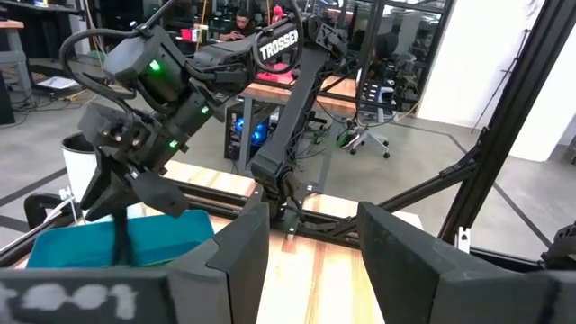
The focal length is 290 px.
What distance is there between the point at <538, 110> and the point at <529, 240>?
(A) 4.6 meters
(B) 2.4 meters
(B)
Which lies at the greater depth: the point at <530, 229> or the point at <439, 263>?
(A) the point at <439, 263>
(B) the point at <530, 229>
(B)
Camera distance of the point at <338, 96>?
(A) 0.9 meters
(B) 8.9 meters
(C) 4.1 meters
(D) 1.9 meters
(D)
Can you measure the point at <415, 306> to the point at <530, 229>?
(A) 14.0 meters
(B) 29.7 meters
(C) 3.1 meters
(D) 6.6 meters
(C)
